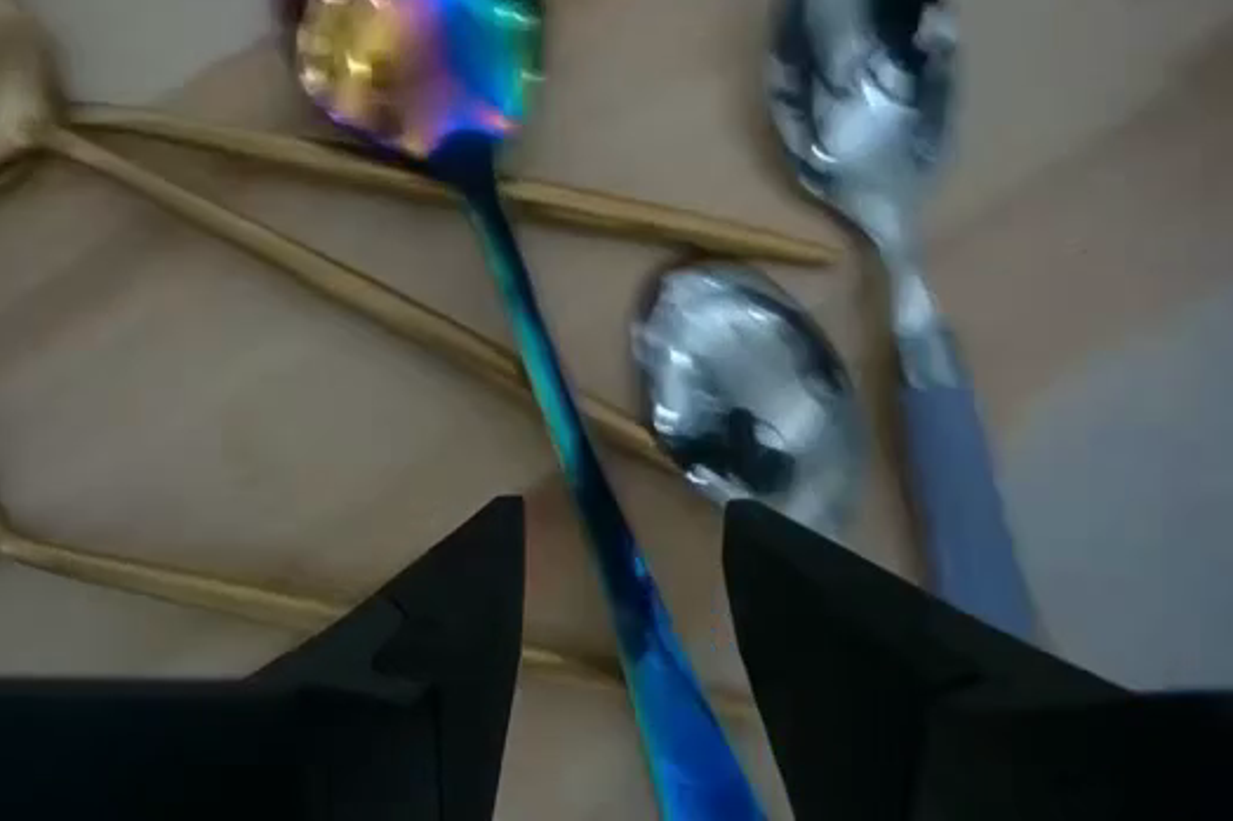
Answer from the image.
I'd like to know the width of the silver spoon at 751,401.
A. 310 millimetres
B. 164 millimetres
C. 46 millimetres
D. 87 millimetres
C.
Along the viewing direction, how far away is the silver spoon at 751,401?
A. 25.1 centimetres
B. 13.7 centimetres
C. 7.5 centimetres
B.
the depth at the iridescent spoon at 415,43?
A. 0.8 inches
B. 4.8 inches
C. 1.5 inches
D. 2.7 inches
B.
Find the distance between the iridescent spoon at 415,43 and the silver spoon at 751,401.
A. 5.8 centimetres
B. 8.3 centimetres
B.
